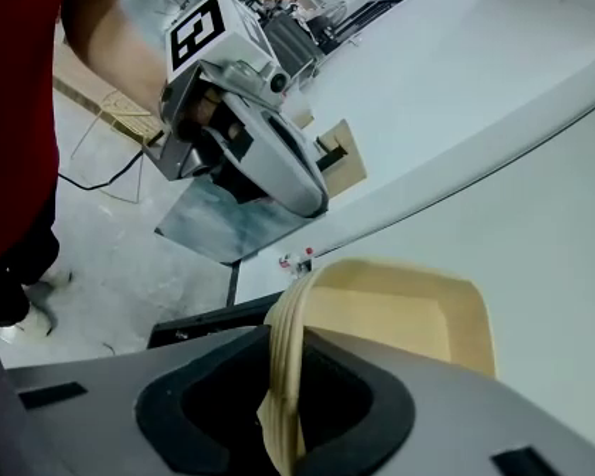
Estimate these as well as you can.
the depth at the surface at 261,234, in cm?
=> 110.5 centimeters.
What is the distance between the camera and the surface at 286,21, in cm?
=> 125.7 centimeters.
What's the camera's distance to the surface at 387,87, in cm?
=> 110.6 centimeters.
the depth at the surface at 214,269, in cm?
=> 131.6 centimeters.
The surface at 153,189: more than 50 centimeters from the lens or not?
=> Yep.
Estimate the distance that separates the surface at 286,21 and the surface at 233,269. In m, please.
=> 2.024 meters.
